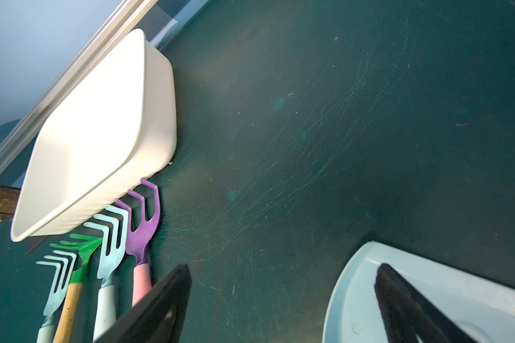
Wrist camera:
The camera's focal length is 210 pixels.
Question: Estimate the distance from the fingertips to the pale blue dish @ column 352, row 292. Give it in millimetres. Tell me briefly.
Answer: 106 millimetres, roughly.

